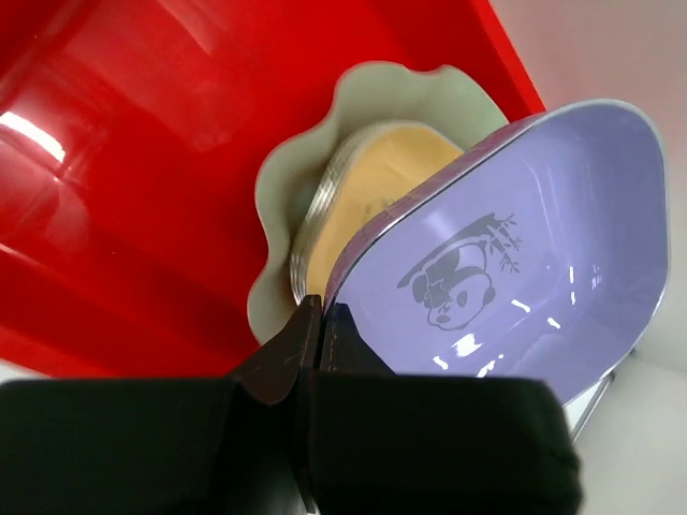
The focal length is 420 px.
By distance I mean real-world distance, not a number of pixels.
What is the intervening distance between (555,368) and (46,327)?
0.762 ft

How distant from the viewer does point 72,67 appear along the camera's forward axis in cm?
21.1

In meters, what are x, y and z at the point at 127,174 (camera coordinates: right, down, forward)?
(-0.122, -0.049, 0.236)

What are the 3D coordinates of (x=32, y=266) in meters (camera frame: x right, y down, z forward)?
(-0.163, 0.003, 0.219)

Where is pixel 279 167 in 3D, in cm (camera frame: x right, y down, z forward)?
(-3.2, -4.8, 21.4)

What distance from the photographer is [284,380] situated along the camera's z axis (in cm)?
7.8

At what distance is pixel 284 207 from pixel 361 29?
0.154 m

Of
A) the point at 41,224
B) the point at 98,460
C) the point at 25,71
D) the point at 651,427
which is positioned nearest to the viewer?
the point at 98,460

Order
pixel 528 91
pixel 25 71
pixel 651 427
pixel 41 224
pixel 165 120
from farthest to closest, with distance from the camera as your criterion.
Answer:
pixel 651 427 > pixel 528 91 > pixel 165 120 > pixel 41 224 > pixel 25 71

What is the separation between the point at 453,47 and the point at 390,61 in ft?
0.160

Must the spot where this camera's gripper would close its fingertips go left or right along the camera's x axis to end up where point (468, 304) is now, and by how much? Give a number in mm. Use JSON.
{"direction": "right", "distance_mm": 64}

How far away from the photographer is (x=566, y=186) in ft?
0.587

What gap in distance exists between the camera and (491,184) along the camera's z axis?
0.170m

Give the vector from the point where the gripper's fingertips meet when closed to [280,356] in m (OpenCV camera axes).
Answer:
(-0.008, 0.004, -0.057)

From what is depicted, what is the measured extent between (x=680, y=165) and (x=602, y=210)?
0.207 metres

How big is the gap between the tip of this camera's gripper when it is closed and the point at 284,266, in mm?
93

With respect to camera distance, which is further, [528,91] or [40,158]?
[528,91]

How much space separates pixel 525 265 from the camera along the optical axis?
0.639ft

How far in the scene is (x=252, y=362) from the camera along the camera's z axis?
8.9 cm

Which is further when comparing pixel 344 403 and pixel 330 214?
pixel 330 214

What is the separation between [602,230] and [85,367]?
236 millimetres

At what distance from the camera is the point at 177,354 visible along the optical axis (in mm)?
258

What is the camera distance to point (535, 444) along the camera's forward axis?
0.102 feet

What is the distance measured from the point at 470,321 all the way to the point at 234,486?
0.172m

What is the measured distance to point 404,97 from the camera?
0.800 ft

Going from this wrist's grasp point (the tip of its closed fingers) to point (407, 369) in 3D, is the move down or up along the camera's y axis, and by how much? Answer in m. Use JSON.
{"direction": "down", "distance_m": 0.033}
